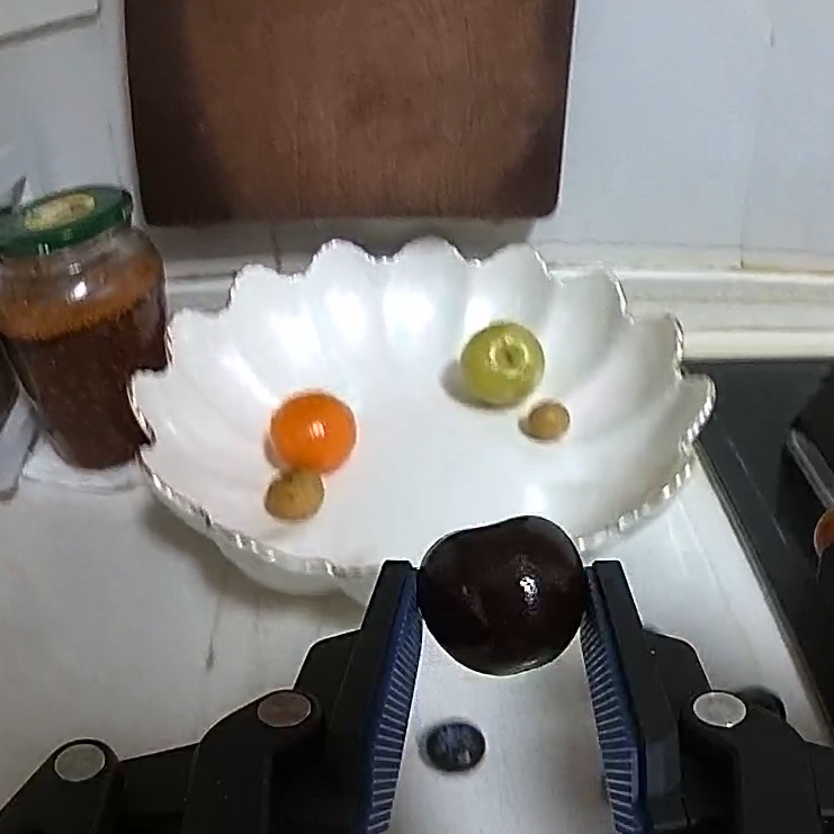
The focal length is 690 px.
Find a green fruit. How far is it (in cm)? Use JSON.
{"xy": [504, 357], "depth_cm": 38.1}
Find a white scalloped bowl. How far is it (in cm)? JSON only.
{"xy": [373, 332], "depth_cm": 43.7}
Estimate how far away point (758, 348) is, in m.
0.49
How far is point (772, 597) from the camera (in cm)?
30.2
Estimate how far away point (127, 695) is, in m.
0.24
